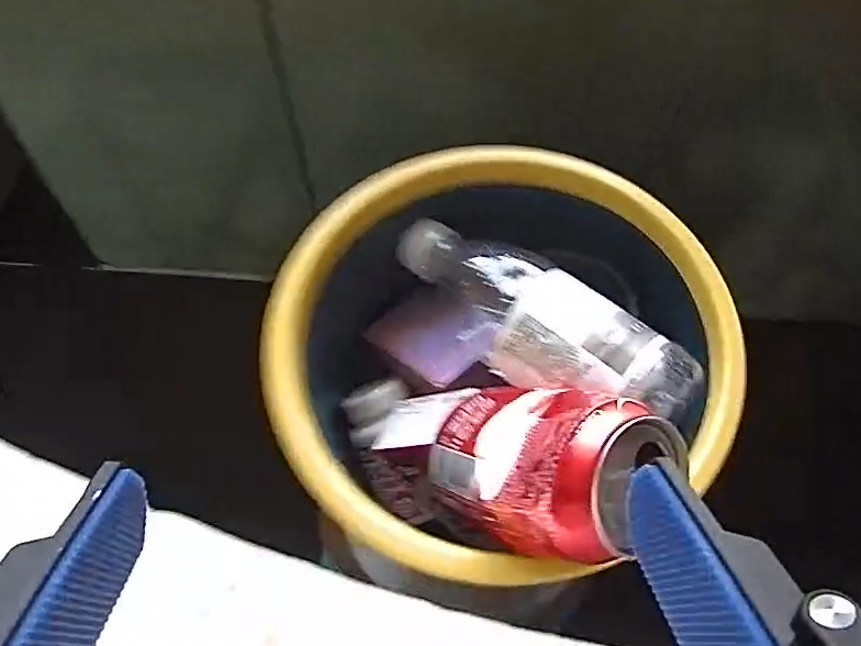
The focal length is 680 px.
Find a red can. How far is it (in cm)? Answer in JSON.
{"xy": [539, 466], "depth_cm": 24.5}
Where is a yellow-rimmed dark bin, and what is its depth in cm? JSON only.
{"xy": [551, 203], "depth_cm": 38.3}
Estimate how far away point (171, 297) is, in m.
1.116
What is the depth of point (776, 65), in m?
0.565
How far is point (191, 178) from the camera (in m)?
0.868
